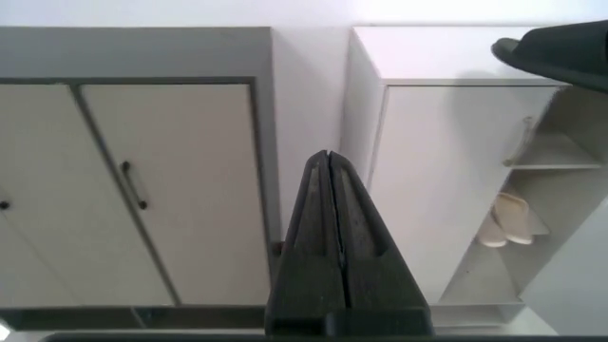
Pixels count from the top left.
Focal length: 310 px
Input: For this image, determine the depth of point (234, 116). (in centimeters) Roughly is fine. Write numbers in words.
Output: forty-six centimetres
Input: For this image, determine the depth of point (66, 36). (in centimeters) Roughly is fine. Write numbers in words.
Output: fifty-nine centimetres
Input: For this image, determine the depth of point (213, 48). (in centimeters) Roughly is fine. Write numbers in words.
Output: fifty-two centimetres
Input: For this image, determine the depth of point (424, 232). (in centimeters) Roughly is fine. Write numbers in words.
Output: sixty-four centimetres
Input: For this image, determine the depth of point (31, 48). (in centimeters) Roughly is fine. Write numbers in words.
Output: fifty-two centimetres
Input: For this image, determine the depth of point (265, 40). (in centimeters) Roughly is fine. Write numbers in words.
Output: fifty-six centimetres
Input: In this picture, how far from the camera is point (560, 274) in centimeters? Roughly is fine. Write numbers in words.
Output: seventy-three centimetres
Input: how far point (31, 48) from point (234, 116)
(in centimeters) Roughly is fine. Write numbers in words.
Output: thirty-seven centimetres
